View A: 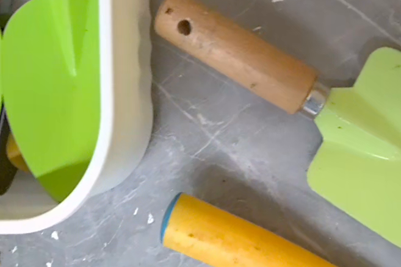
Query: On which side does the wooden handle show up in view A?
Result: Right
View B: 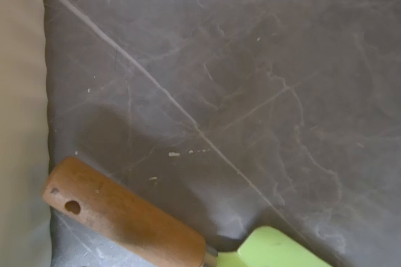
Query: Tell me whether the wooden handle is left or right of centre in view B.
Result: Left
